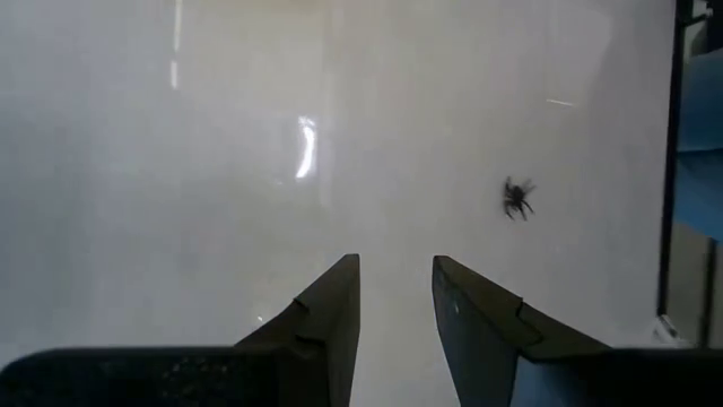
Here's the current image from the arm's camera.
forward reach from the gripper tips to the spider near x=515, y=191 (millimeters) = 173
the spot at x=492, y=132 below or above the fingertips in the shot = above
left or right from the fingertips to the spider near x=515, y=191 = right
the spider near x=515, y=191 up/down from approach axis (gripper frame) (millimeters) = 29 down
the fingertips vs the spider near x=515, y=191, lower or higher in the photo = lower
